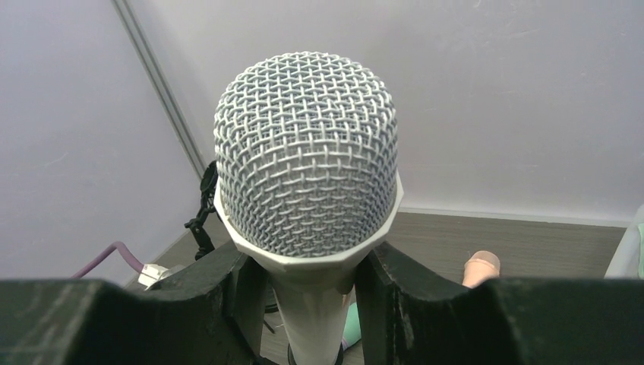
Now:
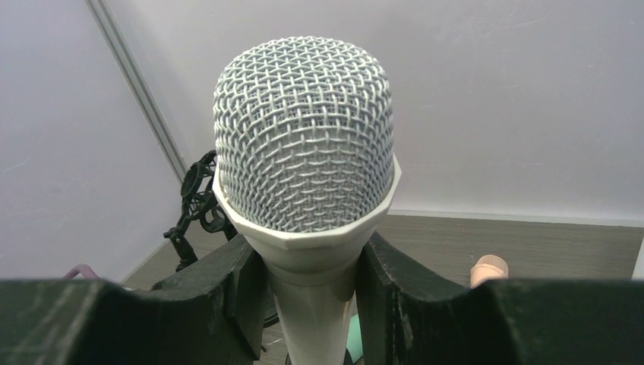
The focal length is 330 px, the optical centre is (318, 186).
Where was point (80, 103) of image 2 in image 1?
[110, 103]
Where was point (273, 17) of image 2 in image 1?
[286, 25]
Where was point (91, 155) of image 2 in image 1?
[119, 151]
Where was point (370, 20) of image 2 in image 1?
[375, 28]
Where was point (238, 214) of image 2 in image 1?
moved
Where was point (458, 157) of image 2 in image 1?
[459, 157]
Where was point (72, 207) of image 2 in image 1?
[102, 198]
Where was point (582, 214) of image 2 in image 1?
[578, 214]
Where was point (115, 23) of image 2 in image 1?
[141, 29]
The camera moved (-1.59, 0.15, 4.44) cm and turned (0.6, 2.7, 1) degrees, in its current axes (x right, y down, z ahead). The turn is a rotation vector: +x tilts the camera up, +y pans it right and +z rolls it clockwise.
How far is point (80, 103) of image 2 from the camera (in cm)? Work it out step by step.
In image 1: (110, 103)
Lens distortion: small
With the camera's turn undone = (110, 103) rotated by (-0.6, -2.7, -1) degrees = (87, 108)
Shift in x = 87 - 80 = 7 px, too small to triangulate
Depth by eye ≈ 70.4 cm
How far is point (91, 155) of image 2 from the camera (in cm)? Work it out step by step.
In image 1: (119, 151)
Lens distortion: small
With the camera's turn undone = (119, 151) rotated by (-0.6, -2.7, -1) degrees = (97, 157)
Shift in x = 97 - 91 = 6 px, too small to triangulate
Depth by eye ≈ 73.0 cm
